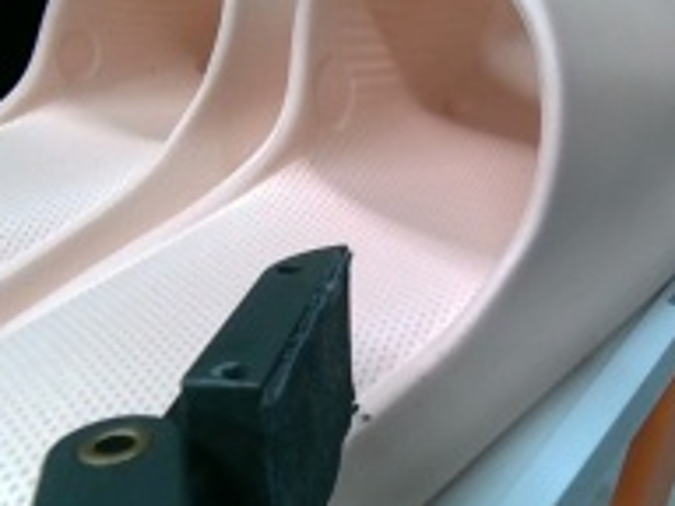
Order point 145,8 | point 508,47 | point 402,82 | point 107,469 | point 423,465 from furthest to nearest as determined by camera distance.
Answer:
1. point 145,8
2. point 508,47
3. point 402,82
4. point 423,465
5. point 107,469

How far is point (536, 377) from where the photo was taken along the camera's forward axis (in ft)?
0.474

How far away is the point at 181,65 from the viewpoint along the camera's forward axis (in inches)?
11.21

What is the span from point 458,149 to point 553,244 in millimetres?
72

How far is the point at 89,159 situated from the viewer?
22.6cm

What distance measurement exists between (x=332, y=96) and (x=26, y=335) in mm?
89

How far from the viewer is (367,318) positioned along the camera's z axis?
148mm

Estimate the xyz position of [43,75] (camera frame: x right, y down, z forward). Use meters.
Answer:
(-0.090, -0.056, 0.255)

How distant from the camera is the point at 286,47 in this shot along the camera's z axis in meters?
0.209

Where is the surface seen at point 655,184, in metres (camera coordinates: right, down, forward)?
(0.068, -0.015, 0.156)

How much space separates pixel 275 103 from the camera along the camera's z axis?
213 mm

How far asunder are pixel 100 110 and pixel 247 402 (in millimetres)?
207

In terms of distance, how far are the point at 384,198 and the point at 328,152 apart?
0.020 metres

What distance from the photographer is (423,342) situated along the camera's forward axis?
0.451ft

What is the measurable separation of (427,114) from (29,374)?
0.127 metres

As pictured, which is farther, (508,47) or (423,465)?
(508,47)

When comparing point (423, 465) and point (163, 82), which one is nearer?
point (423, 465)

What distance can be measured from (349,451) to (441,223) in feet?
0.220

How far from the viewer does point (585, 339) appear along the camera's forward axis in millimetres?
150

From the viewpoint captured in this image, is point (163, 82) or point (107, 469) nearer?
point (107, 469)

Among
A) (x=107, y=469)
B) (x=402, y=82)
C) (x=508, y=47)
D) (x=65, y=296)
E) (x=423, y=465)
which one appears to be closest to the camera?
(x=107, y=469)

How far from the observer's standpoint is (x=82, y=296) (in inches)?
6.54

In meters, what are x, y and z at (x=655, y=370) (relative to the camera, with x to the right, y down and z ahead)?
(0.067, 0.025, 0.153)
